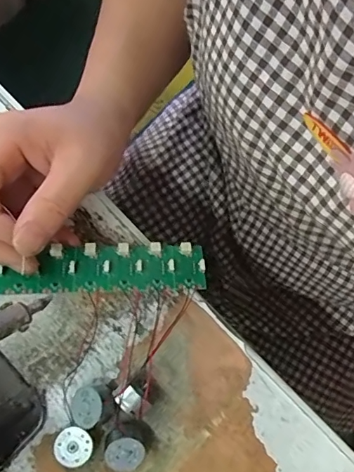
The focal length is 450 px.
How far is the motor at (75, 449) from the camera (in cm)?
27.2
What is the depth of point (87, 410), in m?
0.261
